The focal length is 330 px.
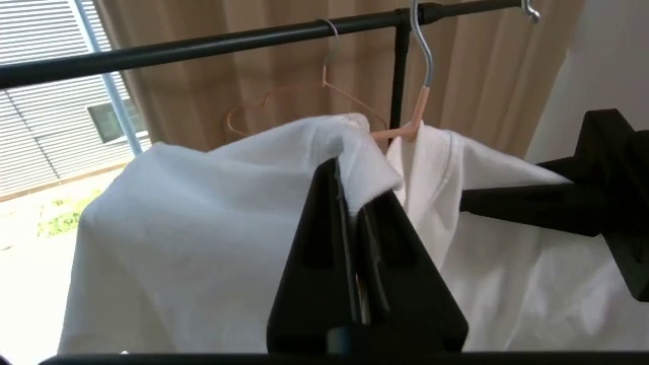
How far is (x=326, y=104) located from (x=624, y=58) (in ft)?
2.248

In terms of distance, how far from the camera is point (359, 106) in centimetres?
63.2

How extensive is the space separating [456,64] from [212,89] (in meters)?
0.470

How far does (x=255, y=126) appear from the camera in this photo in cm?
57.0

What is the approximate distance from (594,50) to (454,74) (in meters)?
0.324

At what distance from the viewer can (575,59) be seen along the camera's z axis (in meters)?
0.708

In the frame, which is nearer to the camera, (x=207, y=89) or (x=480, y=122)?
(x=207, y=89)

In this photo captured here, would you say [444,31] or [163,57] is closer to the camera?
[163,57]

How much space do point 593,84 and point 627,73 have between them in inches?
3.17

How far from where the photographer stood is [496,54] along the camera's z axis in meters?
0.666

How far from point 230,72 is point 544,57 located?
2.151ft

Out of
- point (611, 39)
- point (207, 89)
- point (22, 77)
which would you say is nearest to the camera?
point (22, 77)

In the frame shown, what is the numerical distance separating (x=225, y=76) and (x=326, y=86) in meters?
0.176

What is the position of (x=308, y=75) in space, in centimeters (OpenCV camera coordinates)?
(-2.0, -18.7, 57.1)

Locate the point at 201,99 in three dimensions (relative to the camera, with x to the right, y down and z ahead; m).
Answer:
(-0.179, -0.126, 0.494)

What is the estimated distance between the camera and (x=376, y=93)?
0.626m

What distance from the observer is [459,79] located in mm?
672

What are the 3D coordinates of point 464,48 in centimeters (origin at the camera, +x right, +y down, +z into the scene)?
(28.1, -26.4, 63.8)

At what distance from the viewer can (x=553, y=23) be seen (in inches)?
26.09

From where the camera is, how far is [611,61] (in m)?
0.720

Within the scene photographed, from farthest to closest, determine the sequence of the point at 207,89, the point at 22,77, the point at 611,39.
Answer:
the point at 611,39, the point at 207,89, the point at 22,77

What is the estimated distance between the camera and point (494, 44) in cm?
65.5

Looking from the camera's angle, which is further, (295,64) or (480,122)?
(480,122)
